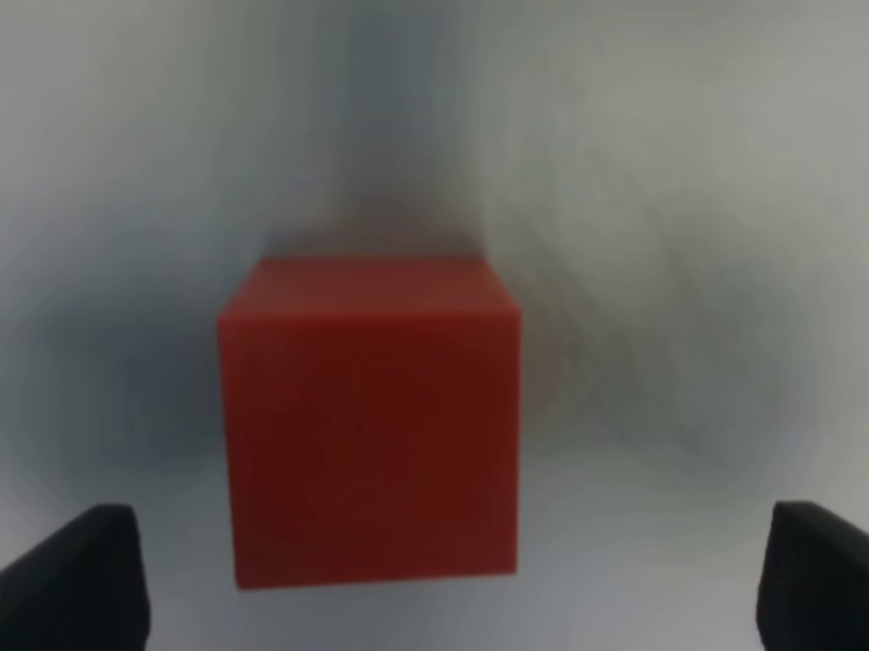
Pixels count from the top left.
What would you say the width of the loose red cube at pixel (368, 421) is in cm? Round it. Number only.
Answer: 4
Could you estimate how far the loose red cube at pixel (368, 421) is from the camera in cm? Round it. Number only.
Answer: 11
